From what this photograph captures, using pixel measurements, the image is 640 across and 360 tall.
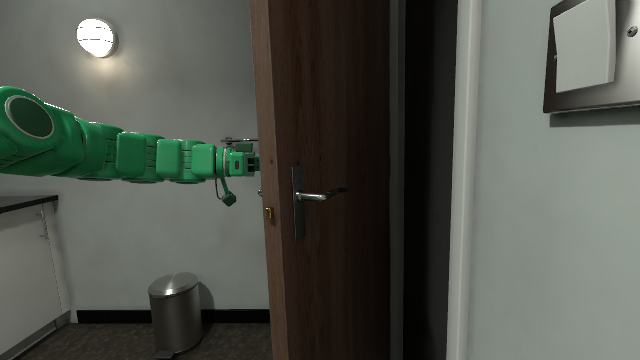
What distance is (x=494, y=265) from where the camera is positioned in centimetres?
35.5

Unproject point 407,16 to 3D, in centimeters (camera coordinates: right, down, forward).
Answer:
(33.2, -62.1, 111.8)

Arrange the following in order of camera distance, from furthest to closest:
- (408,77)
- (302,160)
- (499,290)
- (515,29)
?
(408,77) > (302,160) > (499,290) > (515,29)

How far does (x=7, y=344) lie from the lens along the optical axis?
1.512 m

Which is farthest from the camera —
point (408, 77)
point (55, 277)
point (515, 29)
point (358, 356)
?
point (55, 277)

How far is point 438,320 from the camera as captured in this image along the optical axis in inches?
34.06

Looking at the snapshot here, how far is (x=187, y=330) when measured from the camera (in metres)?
1.582

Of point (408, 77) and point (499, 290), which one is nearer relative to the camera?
point (499, 290)

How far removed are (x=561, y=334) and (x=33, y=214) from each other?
2305mm

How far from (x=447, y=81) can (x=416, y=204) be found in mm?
467

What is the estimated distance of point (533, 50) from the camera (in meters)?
0.275

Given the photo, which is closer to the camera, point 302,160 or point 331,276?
point 302,160

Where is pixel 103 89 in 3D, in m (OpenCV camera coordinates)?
(-1.220, -0.510, 1.657)

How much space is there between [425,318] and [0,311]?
204.0 centimetres

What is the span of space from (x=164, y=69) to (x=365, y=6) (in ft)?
4.063

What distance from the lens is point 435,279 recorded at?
2.892ft

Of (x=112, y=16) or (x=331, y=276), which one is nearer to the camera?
(x=331, y=276)

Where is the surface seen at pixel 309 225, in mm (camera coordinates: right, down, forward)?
(-23, 99, 640)

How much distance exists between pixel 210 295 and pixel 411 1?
185.4cm

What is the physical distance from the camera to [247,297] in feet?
5.943

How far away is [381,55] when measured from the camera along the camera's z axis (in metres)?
1.059

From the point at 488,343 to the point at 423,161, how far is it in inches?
26.12

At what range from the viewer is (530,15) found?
0.913 ft
